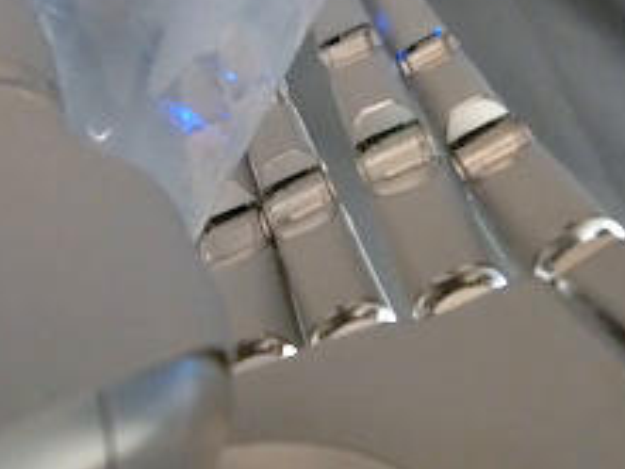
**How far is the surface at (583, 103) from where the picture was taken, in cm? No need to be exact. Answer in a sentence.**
From the lens, the surface at (583, 103) is about 58 centimetres away.

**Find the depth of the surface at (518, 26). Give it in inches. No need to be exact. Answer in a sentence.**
The surface at (518, 26) appears at a camera distance of 21 inches.

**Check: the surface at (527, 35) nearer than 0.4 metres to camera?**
No.

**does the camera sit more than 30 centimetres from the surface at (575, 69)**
Yes.

